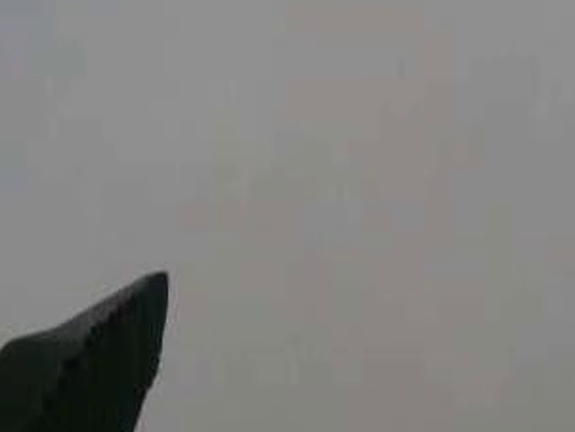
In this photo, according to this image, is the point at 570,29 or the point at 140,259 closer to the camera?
the point at 570,29

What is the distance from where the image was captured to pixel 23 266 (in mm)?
524

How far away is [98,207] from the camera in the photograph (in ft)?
1.66

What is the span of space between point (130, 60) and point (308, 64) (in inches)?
5.26

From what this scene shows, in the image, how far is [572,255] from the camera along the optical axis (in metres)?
0.43

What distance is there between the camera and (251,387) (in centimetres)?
49.5

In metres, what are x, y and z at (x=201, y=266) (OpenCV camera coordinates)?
(-0.066, 0.031, 0.493)

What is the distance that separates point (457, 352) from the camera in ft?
1.50

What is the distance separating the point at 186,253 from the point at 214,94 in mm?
94

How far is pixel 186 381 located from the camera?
1.658 ft

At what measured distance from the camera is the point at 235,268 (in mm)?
487

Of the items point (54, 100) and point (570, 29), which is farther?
point (54, 100)

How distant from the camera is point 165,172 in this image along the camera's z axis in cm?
49.1

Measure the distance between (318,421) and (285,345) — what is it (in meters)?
0.05

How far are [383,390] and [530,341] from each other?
0.12 metres

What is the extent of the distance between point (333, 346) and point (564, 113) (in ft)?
0.70

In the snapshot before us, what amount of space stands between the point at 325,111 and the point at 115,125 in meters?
0.16

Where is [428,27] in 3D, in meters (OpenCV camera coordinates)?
(0.100, -0.098, 0.438)

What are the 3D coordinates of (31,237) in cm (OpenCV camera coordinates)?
(-20.2, 1.5, 52.0)

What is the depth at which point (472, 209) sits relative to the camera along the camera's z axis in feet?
1.46
